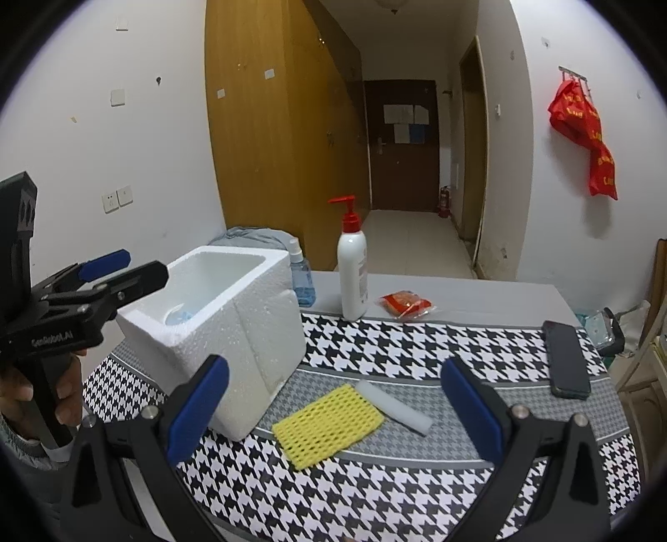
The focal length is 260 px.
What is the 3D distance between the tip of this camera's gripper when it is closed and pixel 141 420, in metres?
0.097

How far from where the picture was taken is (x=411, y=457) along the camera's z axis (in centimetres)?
21.7

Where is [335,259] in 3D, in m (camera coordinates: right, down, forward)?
(0.010, -0.218, 2.275)

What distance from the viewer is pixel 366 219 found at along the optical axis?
11.437 feet

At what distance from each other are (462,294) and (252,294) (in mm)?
401

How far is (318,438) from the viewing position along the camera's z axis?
234 mm

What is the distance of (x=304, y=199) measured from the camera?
1.531 metres

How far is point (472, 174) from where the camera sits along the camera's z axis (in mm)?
2236

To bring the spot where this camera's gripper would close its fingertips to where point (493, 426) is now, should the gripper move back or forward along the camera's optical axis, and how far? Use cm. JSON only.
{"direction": "back", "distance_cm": 6.8}

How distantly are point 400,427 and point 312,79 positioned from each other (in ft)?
6.444

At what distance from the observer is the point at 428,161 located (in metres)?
3.262

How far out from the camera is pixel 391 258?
237.0cm

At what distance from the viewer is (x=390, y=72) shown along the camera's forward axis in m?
2.694

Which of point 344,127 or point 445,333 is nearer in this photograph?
point 445,333

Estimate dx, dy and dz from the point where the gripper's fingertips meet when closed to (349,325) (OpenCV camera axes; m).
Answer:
(0.024, 0.034, 0.292)

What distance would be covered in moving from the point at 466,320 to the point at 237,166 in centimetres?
155.0

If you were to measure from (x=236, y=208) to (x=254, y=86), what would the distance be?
821 millimetres

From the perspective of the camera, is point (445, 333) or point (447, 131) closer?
point (445, 333)

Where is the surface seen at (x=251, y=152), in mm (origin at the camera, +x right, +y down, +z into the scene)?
(-502, -794, 1349)

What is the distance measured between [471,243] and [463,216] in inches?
12.65

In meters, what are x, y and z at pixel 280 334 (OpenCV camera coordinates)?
(-0.064, 0.061, 0.297)

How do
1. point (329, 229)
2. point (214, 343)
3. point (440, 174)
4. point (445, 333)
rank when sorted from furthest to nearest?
1. point (440, 174)
2. point (329, 229)
3. point (445, 333)
4. point (214, 343)

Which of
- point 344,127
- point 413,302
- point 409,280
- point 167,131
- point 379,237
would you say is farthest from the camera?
point 379,237

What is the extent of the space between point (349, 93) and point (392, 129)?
112.9cm

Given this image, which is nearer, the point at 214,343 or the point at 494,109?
the point at 214,343

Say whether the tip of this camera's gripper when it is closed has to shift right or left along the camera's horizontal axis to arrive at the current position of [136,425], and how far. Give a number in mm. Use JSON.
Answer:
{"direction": "left", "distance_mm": 65}

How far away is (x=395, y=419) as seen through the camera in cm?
26.0
